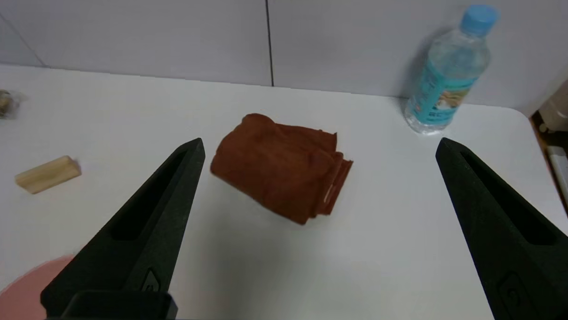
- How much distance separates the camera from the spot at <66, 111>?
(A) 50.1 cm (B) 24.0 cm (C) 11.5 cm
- A
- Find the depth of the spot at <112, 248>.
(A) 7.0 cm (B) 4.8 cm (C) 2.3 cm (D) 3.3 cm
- A
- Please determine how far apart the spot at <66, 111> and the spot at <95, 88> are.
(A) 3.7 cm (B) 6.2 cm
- B
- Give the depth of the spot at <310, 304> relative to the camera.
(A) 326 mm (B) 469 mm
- A
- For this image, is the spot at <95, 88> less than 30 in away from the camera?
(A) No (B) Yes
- B
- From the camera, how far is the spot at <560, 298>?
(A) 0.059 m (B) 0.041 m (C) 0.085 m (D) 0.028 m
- A
